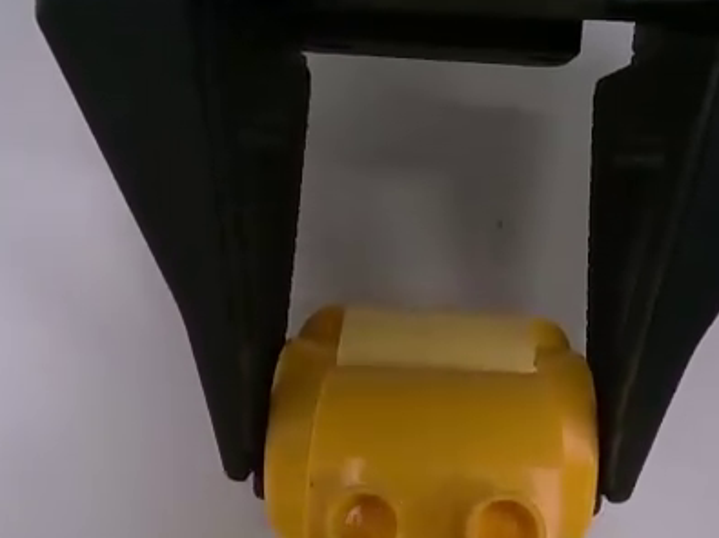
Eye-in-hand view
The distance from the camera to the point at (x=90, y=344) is 150 mm.
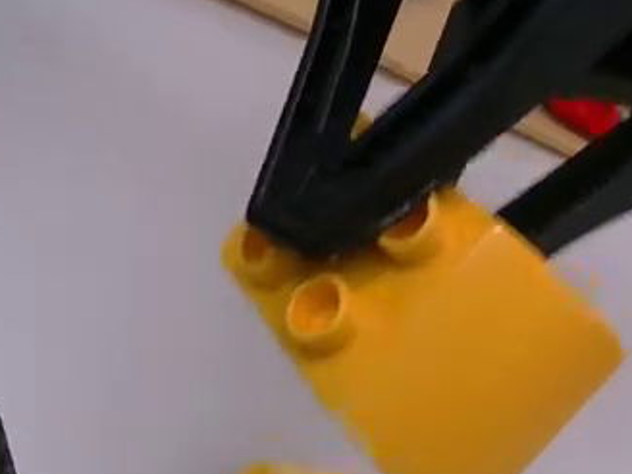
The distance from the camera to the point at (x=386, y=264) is 97 mm.
